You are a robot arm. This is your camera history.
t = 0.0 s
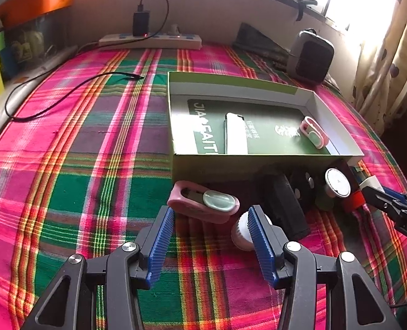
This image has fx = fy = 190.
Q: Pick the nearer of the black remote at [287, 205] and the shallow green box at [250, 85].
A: the black remote
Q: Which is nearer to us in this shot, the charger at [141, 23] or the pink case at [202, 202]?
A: the pink case
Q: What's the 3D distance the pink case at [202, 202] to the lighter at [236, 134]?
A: 9.3 cm
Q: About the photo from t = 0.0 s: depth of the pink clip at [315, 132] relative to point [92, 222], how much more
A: 9.6 cm
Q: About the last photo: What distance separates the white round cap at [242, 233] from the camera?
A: 12.0 cm
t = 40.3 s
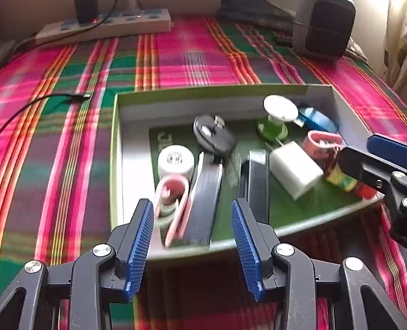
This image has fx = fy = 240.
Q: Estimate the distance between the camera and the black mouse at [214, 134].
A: 19.4 cm
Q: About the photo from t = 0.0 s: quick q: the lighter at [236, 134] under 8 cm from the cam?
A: no
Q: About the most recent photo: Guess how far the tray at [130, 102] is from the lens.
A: 20.3 cm
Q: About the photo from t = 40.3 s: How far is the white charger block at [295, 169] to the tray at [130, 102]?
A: 15.5 cm
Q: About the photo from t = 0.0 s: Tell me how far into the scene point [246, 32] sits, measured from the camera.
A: 45.1 cm
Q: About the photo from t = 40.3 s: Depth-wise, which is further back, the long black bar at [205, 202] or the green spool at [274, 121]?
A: the green spool
